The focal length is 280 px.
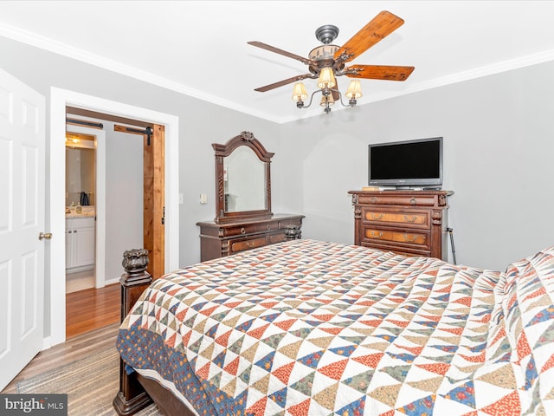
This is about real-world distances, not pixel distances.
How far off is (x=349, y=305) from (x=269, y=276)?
551 mm

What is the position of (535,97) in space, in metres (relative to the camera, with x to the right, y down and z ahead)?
(2.41, -1.03, 2.65)

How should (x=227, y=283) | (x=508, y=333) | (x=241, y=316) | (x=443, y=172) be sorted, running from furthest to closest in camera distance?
(x=443, y=172)
(x=227, y=283)
(x=241, y=316)
(x=508, y=333)

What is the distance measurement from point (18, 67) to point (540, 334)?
10.9ft

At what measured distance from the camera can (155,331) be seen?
51.9 inches

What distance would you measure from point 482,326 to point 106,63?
334cm

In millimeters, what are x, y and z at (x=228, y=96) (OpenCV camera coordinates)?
(-623, -1443, 3676)

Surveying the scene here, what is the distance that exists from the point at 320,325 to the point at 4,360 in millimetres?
2162

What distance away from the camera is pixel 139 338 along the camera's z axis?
1.41m

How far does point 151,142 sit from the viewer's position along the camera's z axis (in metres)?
3.69

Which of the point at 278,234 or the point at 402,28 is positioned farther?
the point at 278,234

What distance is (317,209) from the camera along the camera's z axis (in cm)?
432

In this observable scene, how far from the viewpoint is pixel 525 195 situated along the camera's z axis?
2.71 meters

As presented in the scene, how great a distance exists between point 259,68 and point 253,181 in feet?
5.54

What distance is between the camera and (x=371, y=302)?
120 cm

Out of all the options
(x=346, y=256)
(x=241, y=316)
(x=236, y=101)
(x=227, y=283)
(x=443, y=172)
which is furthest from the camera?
(x=236, y=101)

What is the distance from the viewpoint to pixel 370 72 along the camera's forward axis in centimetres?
201

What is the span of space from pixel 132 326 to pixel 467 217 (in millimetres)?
3241

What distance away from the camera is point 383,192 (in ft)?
9.98

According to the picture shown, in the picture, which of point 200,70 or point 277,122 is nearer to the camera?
point 200,70

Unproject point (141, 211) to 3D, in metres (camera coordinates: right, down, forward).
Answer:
(-2.13, 0.06, 4.45)

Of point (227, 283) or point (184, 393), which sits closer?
point (184, 393)

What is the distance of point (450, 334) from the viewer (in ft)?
3.05
